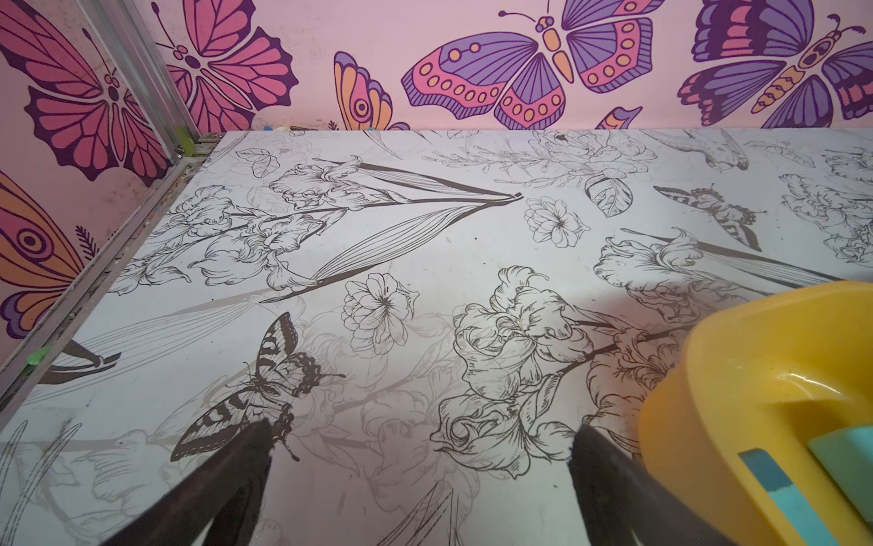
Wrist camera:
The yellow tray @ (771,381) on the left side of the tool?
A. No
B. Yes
A. No

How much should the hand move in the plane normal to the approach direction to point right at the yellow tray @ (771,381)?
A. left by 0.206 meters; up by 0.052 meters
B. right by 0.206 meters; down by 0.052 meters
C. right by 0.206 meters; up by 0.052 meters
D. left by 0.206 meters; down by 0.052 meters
B. right by 0.206 meters; down by 0.052 meters

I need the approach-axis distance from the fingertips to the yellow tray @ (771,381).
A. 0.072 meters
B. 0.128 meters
A. 0.072 meters

